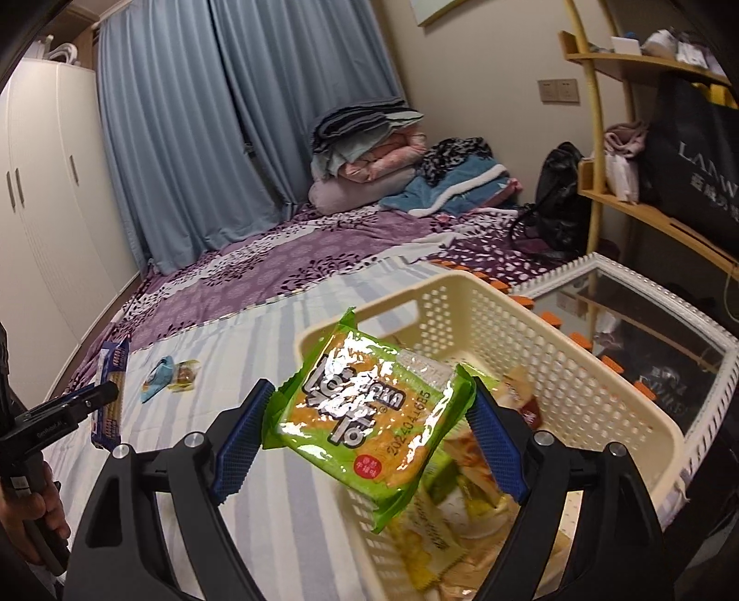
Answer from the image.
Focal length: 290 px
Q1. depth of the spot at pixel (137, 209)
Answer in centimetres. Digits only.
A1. 117.2

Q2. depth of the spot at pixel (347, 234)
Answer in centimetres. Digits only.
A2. 111.6

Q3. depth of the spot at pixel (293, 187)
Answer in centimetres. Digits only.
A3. 151.6

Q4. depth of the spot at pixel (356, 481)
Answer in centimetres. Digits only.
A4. 8.3

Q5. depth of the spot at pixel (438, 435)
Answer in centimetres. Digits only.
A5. 9.0

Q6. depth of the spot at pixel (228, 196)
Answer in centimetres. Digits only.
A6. 136.6

